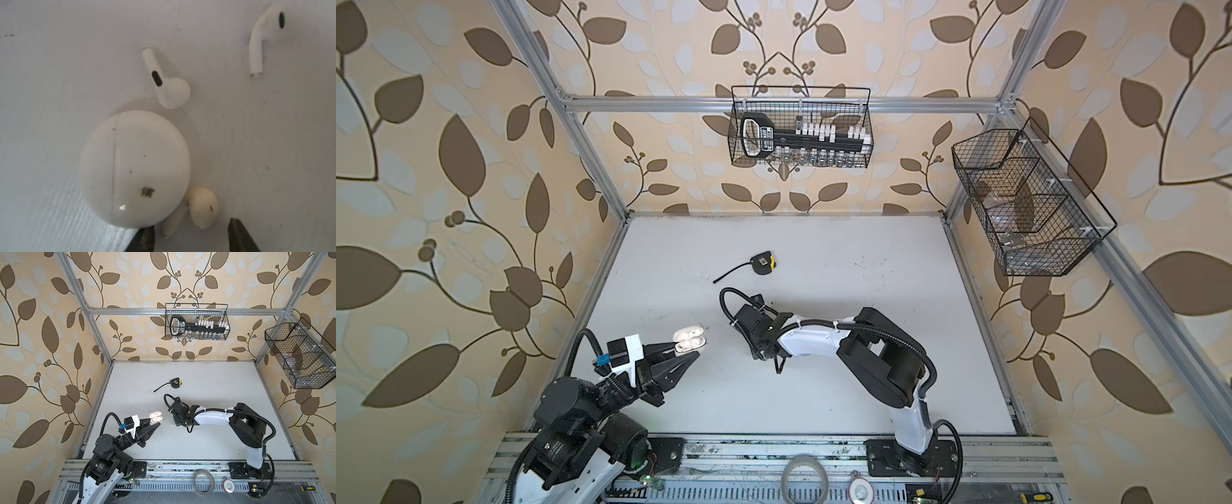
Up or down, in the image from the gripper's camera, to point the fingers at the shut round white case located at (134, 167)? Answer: up
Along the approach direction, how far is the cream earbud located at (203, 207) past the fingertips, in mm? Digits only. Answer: 6
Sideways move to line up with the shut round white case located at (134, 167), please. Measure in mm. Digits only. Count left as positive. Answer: +24
